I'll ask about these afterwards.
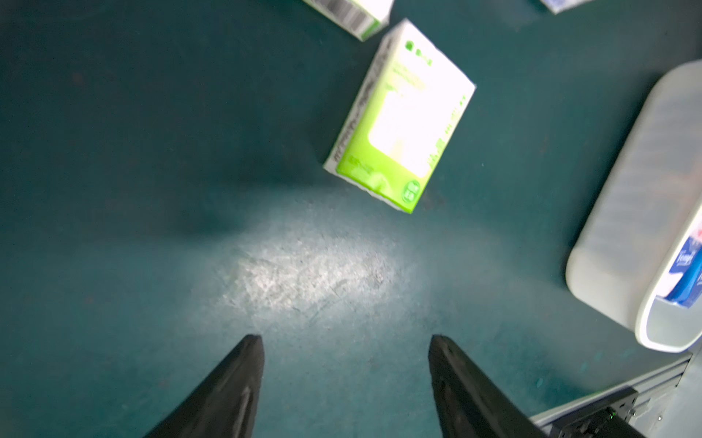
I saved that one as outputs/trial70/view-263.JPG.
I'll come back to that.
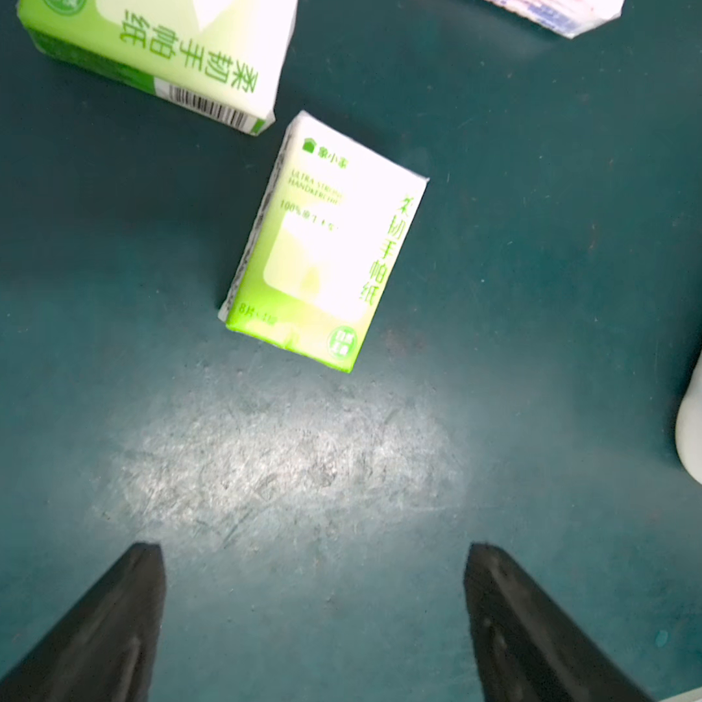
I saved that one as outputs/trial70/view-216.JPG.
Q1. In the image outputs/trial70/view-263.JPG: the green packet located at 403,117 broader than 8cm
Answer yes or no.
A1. no

